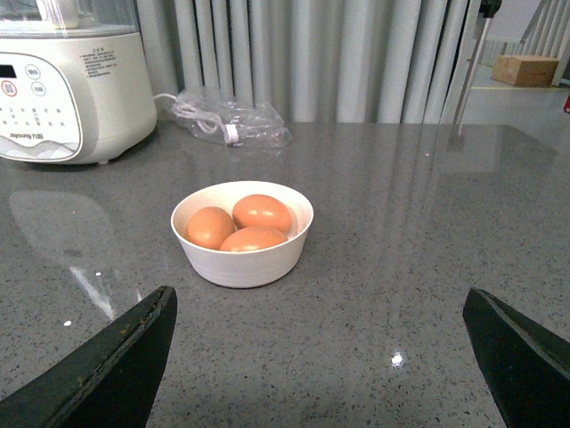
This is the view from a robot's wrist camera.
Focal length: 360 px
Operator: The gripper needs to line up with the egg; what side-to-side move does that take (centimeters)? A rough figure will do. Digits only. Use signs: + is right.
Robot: -3
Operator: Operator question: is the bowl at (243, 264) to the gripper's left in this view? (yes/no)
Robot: Yes.
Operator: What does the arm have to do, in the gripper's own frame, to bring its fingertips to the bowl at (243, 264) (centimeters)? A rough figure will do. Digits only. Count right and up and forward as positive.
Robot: (-4, -9, 13)
